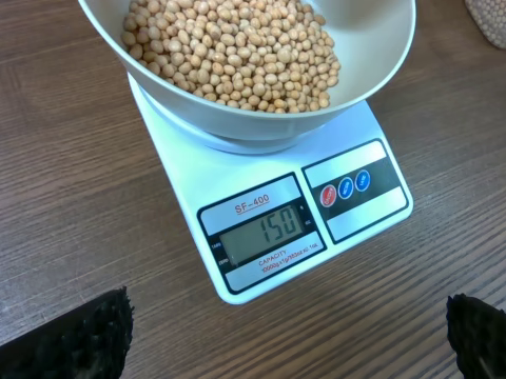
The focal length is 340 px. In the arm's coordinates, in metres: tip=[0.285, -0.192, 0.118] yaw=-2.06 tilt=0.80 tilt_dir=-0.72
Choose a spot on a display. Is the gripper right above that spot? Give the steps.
Display: at (274, 227)
Where the gripper would land: (248, 306)
Offset right in the image ≈ 0.012 m
Offset up in the image ≈ 0.047 m
Image right, in the arm's axes = (cos(yaw), sin(yaw)) = (cos(-2.06), sin(-2.06)) = (-0.470, -0.883)
Image up, in the arm's axes = (-sin(yaw), cos(yaw)) = (0.883, -0.470)
Move = offset right × image right + offset up × image up = 0.012 × (-0.470, -0.883) + 0.047 × (0.883, -0.470) = (0.036, -0.033) m
Target = tip + move = (0.285, -0.192) + (0.036, -0.033) = (0.321, -0.225) m
Distance to move = √(0.036² + (-0.033)²) = 0.049 m
Lined up (within 0.02 m)? 0.049 ≥ 0.02, so no
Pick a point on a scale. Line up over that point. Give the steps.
Scale: at (287, 199)
Where the gripper would land: (248, 306)
Offset right in the image ≈ 0.020 m
Offset up in the image ≈ 0.066 m
Image right, in the arm's axes = (cos(yaw), sin(yaw)) = (cos(-2.06), sin(-2.06)) = (-0.470, -0.883)
Image up, in the arm's axes = (-sin(yaw), cos(yaw)) = (0.883, -0.470)
Move = offset right × image right + offset up × image up = 0.020 × (-0.470, -0.883) + 0.066 × (0.883, -0.470) = (0.049, -0.049) m
Target = tip + move = (0.285, -0.192) + (0.049, -0.049) = (0.334, -0.241) m
Distance to move = √(0.049² + (-0.049)²) = 0.069 m
Lined up before the move (within 0.02 m)? 0.069 ≥ 0.02, so no
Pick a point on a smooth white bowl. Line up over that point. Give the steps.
Smooth white bowl: at (371, 24)
Where the gripper would land: (248, 306)
Offset right in the image ≈ 0.060 m
Offset up in the image ≈ 0.166 m
Image right, in the arm's axes = (cos(yaw), sin(yaw)) = (cos(-2.06), sin(-2.06)) = (-0.470, -0.883)
Image up, in the arm's axes = (-sin(yaw), cos(yaw)) = (0.883, -0.470)
Move = offset right × image right + offset up × image up = 0.060 × (-0.470, -0.883) + 0.166 × (0.883, -0.470) = (0.118, -0.131) m
Target = tip + move = (0.285, -0.192) + (0.118, -0.131) = (0.403, -0.323) m
Distance to move = √(0.118² + (-0.131)²) = 0.176 m
Lined up before the move (within 0.02 m)? 0.176 ≥ 0.02, so no
